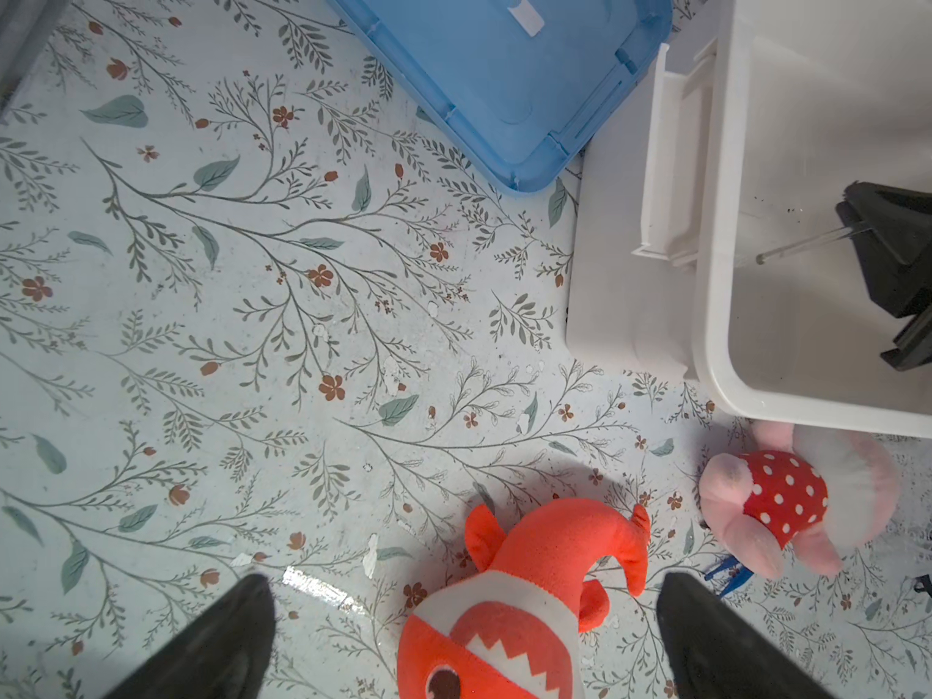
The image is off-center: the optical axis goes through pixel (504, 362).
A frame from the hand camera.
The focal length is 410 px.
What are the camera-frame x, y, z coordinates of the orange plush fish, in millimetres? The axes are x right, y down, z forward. (10, 173, 249)
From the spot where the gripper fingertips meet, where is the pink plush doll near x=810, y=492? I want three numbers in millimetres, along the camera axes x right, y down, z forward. (298, 56, 266)
